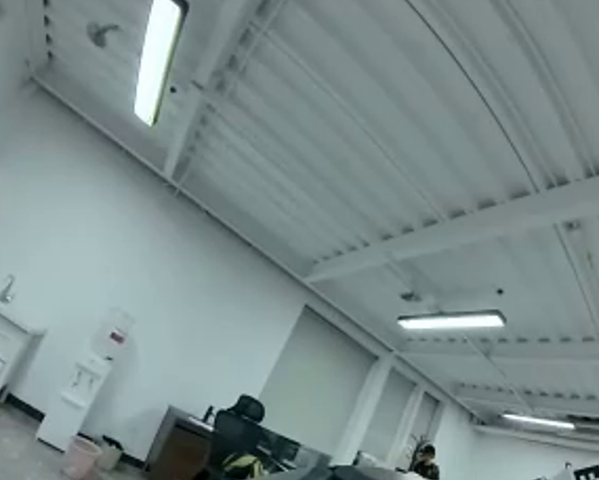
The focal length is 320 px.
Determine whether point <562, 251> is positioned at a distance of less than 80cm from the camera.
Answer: No
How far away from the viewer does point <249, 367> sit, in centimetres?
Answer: Approx. 346.2cm
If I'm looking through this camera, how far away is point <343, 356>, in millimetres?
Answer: Approx. 4239mm
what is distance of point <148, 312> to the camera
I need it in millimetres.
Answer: Approx. 3115mm
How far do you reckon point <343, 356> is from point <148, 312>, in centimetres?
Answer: Approx. 264.9cm
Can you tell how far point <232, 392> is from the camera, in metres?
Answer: Approx. 3.277m
